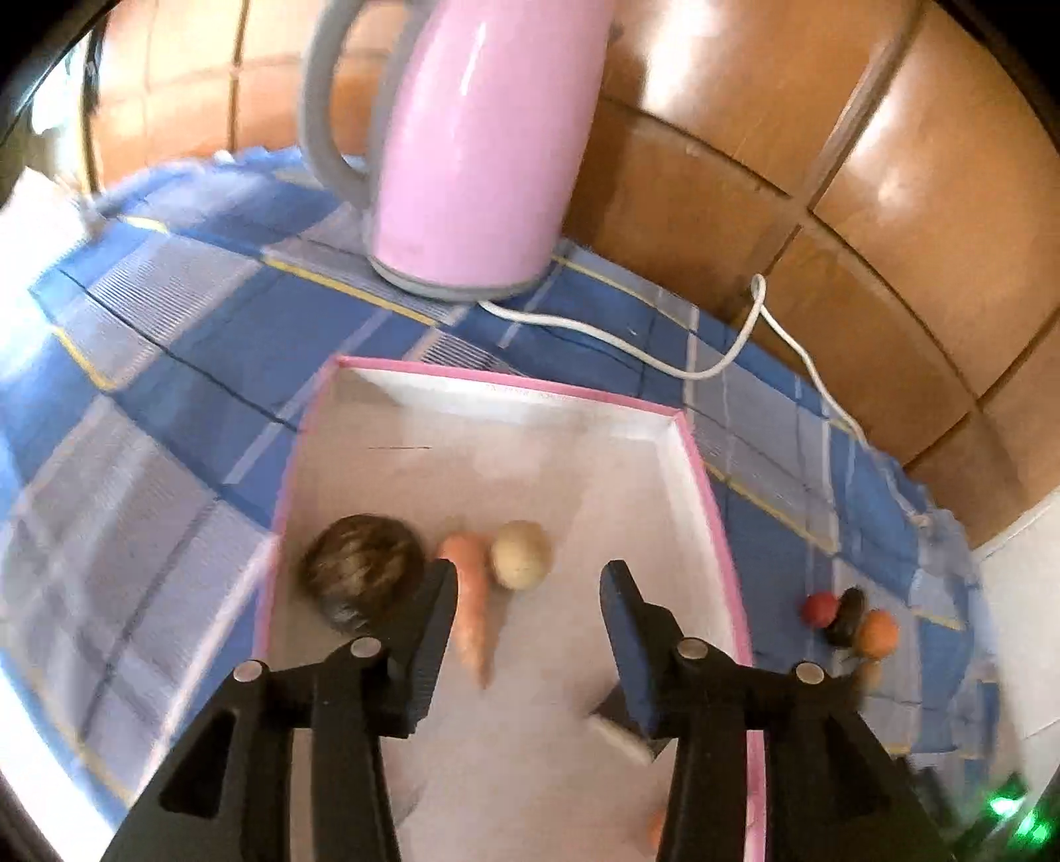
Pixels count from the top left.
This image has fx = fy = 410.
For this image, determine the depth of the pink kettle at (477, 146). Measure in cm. 18.0 cm.
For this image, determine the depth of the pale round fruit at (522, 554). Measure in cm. 15.6 cm.
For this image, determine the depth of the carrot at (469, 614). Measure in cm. 14.5 cm.
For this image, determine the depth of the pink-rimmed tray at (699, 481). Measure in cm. 20.1 cm.
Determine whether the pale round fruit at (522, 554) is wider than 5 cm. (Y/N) N.
